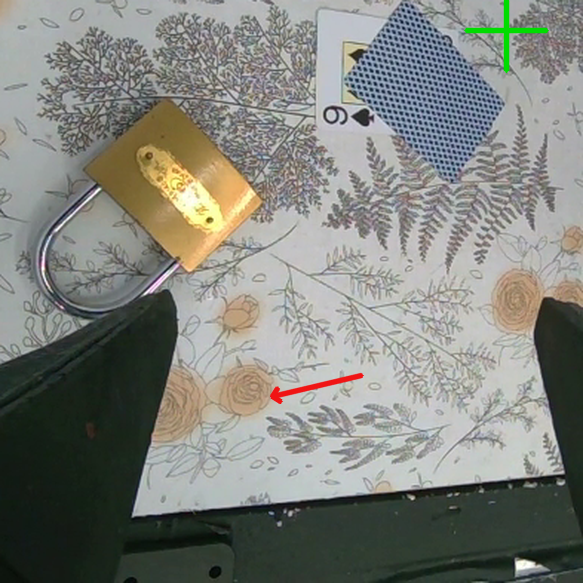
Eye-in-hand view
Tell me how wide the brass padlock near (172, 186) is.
0.059 meters
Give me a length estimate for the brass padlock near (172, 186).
0.099 meters
